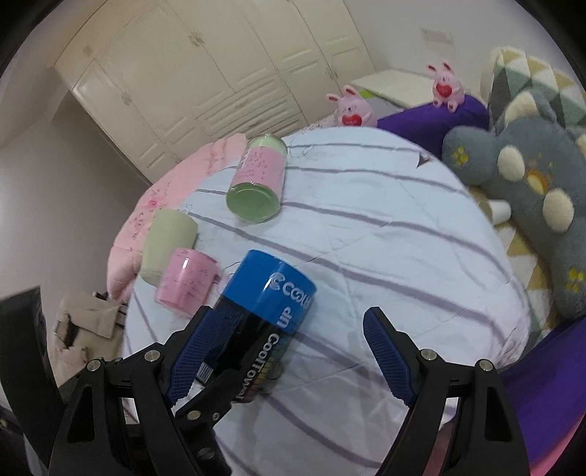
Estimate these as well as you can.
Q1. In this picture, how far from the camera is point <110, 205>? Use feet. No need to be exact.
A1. 8 ft.

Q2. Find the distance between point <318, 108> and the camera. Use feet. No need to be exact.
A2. 6 ft.

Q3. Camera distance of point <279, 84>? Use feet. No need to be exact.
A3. 5 ft.

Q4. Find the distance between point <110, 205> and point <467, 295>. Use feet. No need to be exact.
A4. 11 ft.

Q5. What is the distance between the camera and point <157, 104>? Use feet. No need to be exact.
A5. 5 ft.

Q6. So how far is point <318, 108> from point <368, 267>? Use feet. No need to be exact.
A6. 6 ft.

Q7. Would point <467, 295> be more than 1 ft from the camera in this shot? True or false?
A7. False.

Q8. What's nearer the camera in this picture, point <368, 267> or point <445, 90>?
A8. Point <368, 267>.

